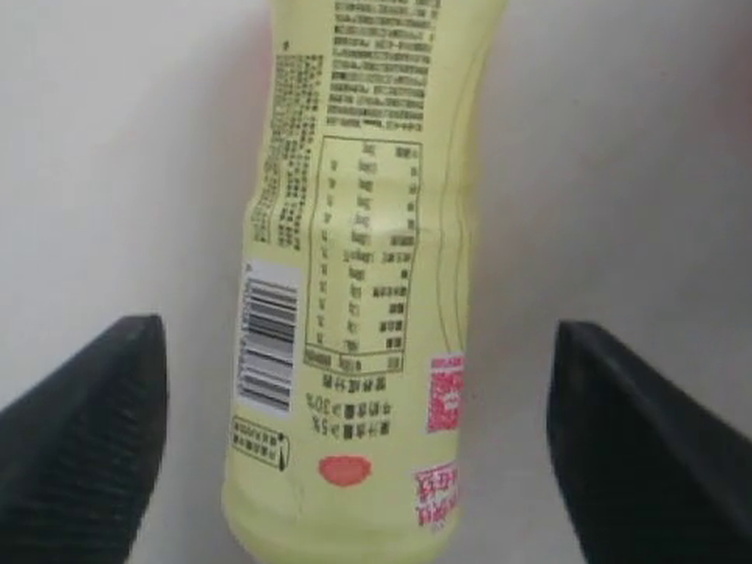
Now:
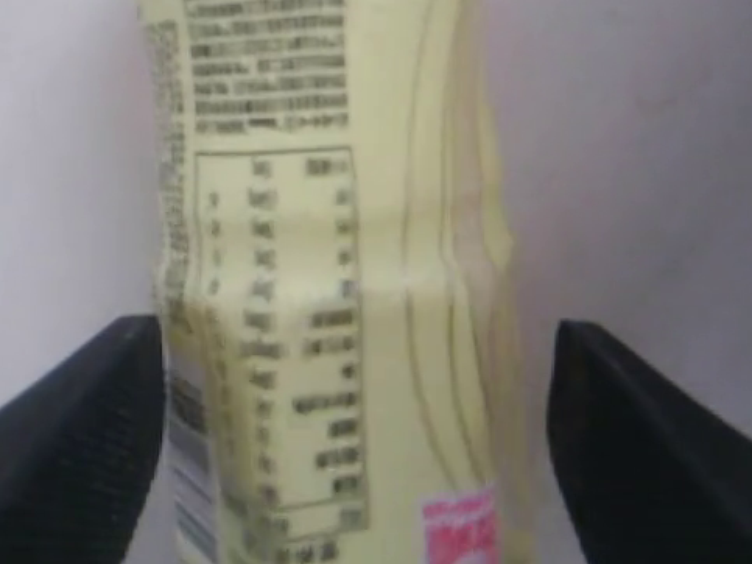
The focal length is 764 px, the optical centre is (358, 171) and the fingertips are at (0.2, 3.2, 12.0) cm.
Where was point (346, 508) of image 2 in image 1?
[392, 357]
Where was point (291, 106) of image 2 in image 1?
[391, 115]
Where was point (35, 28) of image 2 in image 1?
[174, 43]
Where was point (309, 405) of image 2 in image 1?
[381, 292]
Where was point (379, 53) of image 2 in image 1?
[441, 94]
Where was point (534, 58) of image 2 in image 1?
[516, 118]
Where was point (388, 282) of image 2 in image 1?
[432, 225]
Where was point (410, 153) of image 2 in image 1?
[447, 152]
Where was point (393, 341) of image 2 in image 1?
[429, 261]
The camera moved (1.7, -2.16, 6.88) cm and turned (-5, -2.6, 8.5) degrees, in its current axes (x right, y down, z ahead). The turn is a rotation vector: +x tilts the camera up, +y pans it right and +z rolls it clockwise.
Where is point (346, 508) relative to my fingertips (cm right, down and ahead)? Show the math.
Match in image 1: (392, 357)
Lens distortion: small
Corrected for the turn = (392, 357) rotated by (5, 2.6, -8.5) degrees = (448, 279)
Shift in y = 279 − 508 = -229 px
Pixels from centre = 279 − 171 = 108 px
Depth = (focal length × move down − pixels from centre × move ahead) / shift = (764 × (-2.16) − 108 × 6.88) / (-229) = (-1650.24 − 743.04) / (-229) = -2393.28 / (-229) = 10.5 cm
Right of the camera = (x − centre x) × depth / focal length = (346 − 358) × 10.5 / 764 = -0.2 cm
Down from the camera = (y − centre y) × depth / focal length = (508 − 171) × 10.5 / 764 = 4.6 cm
From the fingertips = (right, down, depth) − fingertips = (-0.2, 4.6, 10.5) − (0.2, 3.2, 12.0) = (-0.4, 1.4, -1.5) cm
Between the fingers? yes
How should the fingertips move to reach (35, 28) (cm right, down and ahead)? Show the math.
Match in image 1: (174, 43)
Lens distortion: small
Corrected for the turn = (174, 43) rotated by (5, 2.6, -8.5) degrees = (186, 2)
Shift in x = 186 − 35 = 151 px
Pixels from centre = 186 − 358 = -172 px
Depth = (focal length × move right − pixels from centre × move ahead) / shift = (764 × 1.7 − (-172) × 6.88) / 151 = (1298.8 − (-1183.36)) / 151 = 2482.16 / 151 = 16.4 cm
Right of the camera = (x − centre x) × depth / focal length = (35 − 358) × 16.4 / 764 = -6.9 cm
Down from the camera = (y − centre y) × depth / focal length = (28 − 171) × 16.4 / 764 = -3.1 cm
From the fingertips = (right, down, depth) − fingertips = (-6.9, -3.1, 16.4) − (0.2, 3.2, 12.0) = (-7.1, -6.3, 4.4) cm
Between the fingers? no
